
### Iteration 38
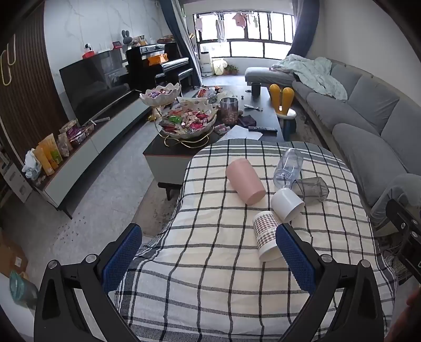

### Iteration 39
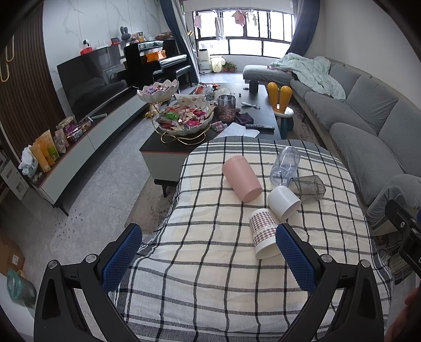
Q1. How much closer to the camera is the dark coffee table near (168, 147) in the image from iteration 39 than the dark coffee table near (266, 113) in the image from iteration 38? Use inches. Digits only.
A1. 8.8

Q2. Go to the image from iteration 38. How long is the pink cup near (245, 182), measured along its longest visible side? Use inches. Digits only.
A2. 4.8

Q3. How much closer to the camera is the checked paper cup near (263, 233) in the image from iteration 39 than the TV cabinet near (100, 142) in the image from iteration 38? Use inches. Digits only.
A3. 40.0

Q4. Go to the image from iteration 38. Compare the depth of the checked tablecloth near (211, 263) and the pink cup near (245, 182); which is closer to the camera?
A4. checked tablecloth

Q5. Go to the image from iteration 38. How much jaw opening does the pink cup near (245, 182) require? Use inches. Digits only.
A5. 2.7

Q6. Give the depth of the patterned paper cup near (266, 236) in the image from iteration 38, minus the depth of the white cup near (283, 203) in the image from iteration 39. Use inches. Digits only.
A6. -1.8

